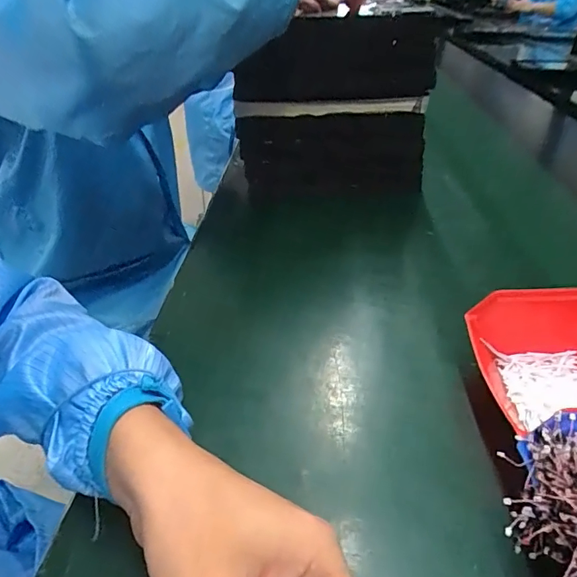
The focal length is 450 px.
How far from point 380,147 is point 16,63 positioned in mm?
411

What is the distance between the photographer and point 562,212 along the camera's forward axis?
1.11 metres

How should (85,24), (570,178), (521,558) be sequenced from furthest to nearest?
(570,178) → (85,24) → (521,558)

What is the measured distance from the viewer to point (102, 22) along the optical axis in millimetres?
304

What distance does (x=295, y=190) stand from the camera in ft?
2.07

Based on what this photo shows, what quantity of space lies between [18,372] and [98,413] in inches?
2.62

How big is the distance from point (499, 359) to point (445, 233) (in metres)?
0.26

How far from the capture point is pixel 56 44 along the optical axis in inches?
12.32

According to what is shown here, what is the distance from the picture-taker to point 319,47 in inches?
19.50

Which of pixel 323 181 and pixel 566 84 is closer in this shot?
pixel 323 181

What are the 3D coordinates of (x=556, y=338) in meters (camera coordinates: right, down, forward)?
(0.212, 0.040, 0.360)

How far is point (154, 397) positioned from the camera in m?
0.25

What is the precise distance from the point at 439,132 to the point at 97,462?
0.97 m

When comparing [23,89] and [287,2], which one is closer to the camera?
[23,89]

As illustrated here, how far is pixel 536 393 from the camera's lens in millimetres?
323

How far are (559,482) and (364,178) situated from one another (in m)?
0.46

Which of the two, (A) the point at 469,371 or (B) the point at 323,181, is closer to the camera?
(A) the point at 469,371

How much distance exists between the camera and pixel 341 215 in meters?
0.64

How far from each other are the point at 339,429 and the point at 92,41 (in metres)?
0.32

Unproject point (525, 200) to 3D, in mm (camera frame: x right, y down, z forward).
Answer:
(587, -217, 1124)

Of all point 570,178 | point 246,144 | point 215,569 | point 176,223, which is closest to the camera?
point 215,569

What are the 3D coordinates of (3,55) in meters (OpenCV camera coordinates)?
(-0.209, -0.171, 0.334)

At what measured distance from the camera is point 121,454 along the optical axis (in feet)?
0.71
